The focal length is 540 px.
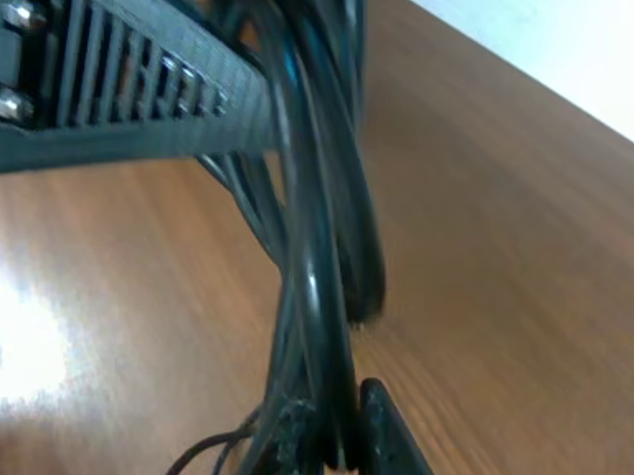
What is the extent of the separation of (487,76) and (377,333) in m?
0.429

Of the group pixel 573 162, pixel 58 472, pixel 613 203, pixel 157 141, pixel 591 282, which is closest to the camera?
pixel 157 141

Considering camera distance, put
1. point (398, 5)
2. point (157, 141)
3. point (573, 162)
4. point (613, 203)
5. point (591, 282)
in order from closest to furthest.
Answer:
point (157, 141)
point (591, 282)
point (613, 203)
point (573, 162)
point (398, 5)

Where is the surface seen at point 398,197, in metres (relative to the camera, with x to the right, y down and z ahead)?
(0.092, -0.046, 0.596)

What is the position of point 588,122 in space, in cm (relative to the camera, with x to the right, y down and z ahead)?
(33.9, -14.3, 64.1)

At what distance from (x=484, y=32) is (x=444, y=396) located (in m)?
0.550

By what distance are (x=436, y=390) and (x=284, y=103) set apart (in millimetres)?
397

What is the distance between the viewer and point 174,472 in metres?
0.435

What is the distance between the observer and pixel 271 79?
104 millimetres

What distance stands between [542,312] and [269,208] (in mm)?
414

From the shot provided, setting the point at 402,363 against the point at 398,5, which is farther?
the point at 398,5

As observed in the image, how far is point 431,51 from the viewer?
2.544 feet

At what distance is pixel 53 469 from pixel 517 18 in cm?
71.7

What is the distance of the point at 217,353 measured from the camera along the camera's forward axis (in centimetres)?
49.7

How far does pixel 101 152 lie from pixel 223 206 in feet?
1.593

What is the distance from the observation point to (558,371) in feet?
1.468

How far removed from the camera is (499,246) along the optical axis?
0.537m

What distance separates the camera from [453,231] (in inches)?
21.92

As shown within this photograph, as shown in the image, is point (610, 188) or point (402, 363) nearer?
point (402, 363)

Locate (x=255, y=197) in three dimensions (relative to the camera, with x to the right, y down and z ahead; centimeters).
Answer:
(-1.6, -1.1, 14.5)

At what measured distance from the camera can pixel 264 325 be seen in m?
0.510

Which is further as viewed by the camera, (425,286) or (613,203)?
(613,203)

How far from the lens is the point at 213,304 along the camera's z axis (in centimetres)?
53.2
